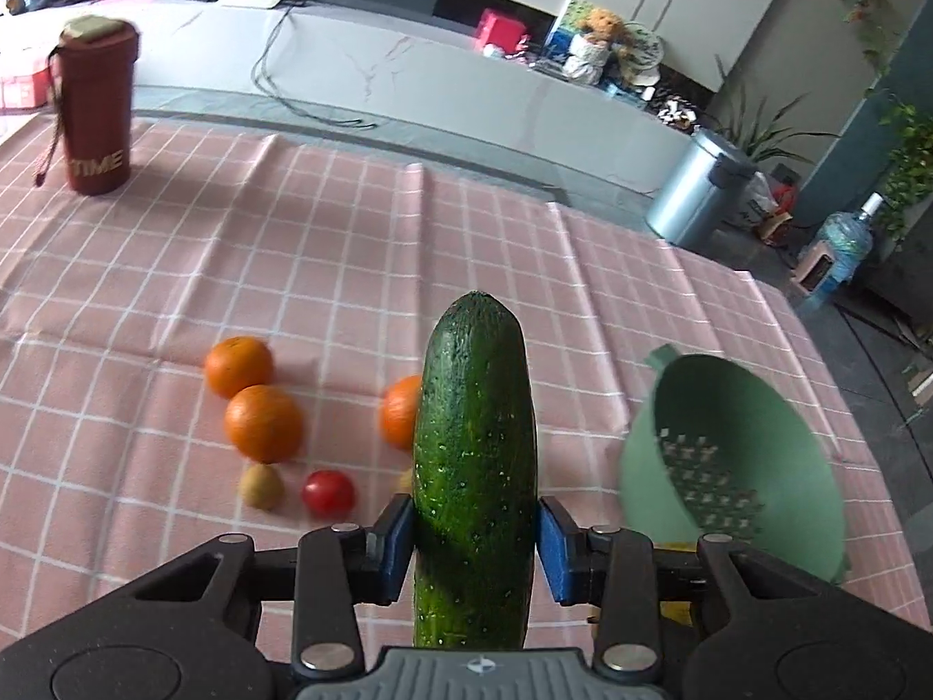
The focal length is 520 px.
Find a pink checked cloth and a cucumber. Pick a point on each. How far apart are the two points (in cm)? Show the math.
Pink checked cloth: pixel (81, 461), depth ≈ 23.2 cm
Cucumber: pixel (475, 458), depth ≈ 12.8 cm
Gap in the image plane ≈ 23.3 cm
Depth gap = 23.2 − 12.8 = 10.4 cm
Distance = √(gap in the image plane² + depth gap²) = √(23.3² + 10.4²) = 25.5 cm
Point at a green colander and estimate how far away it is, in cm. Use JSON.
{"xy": [720, 454], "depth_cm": 41.2}
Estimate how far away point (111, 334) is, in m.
0.29
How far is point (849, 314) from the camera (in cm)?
212.9
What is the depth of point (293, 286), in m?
0.38
